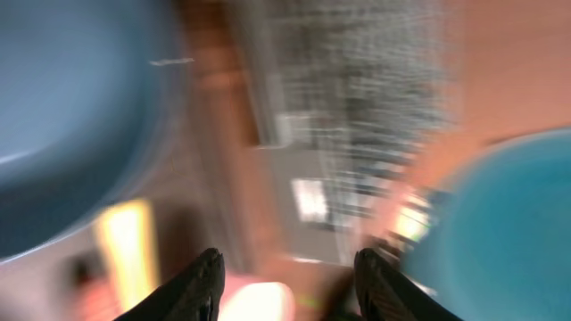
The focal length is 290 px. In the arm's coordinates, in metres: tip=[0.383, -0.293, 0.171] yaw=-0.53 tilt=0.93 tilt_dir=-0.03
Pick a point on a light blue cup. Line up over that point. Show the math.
Light blue cup: at (84, 108)
Going straight down, the gripper lands at: (100, 195)
Error right in the image ~ -0.009 m
Error up in the image ~ 0.062 m
Image right, in the arm's axes = (cos(yaw), sin(yaw)) = (cos(-0.53), sin(-0.53)) = (0.863, -0.506)
Image up, in the arm's axes = (-sin(yaw), cos(yaw)) = (0.506, 0.863)
Move = error right * image right + error up * image up = -0.009 * (0.863, -0.506) + 0.062 * (0.506, 0.863) = (0.024, 0.058) m
Target = tip + move = (0.383, -0.293) + (0.024, 0.058) = (0.407, -0.235) m
Distance to move = sqrt(0.024**2 + 0.058**2) = 0.063 m
Lined up before moving (within 0.02 m)? 0.063 >= 0.02, so no
